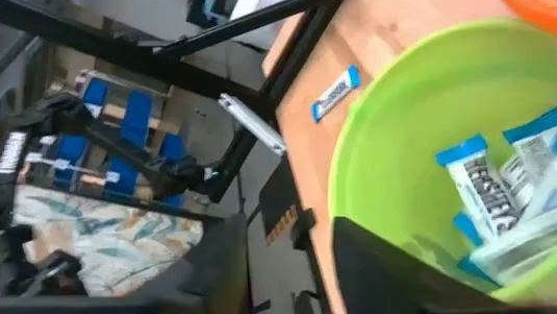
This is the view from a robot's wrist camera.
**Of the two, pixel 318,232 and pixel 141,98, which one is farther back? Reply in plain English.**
It's pixel 141,98.

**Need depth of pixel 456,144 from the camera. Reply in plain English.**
About 252mm.

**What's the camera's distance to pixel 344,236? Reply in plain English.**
Pixel 344,236 sits about 92mm away.

